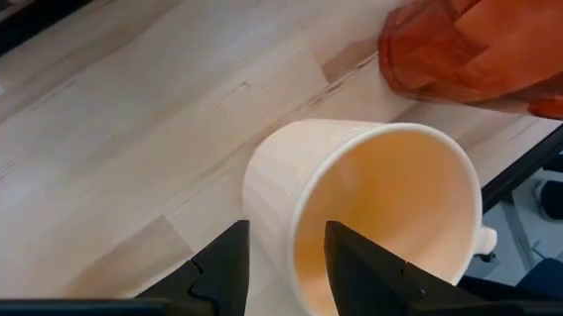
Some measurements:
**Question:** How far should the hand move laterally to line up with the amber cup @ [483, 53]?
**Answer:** Right by 8.3 cm.

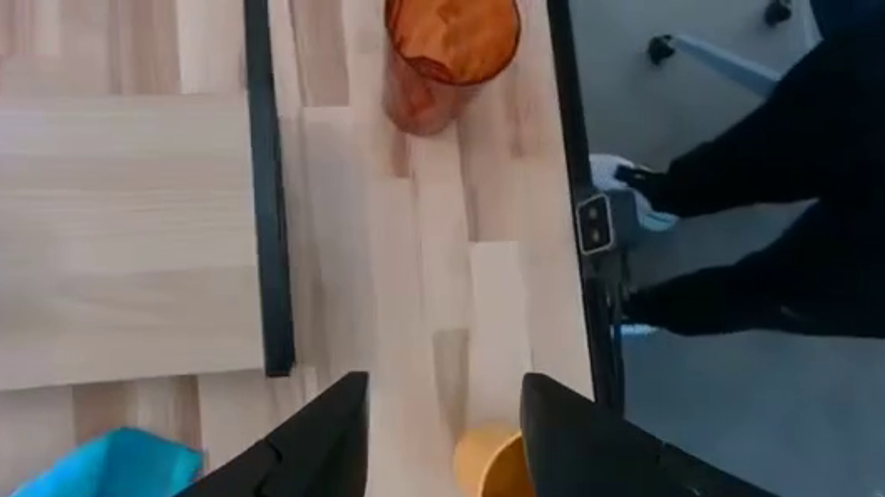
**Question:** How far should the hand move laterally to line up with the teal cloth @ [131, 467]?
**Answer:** Left by 20.5 cm.

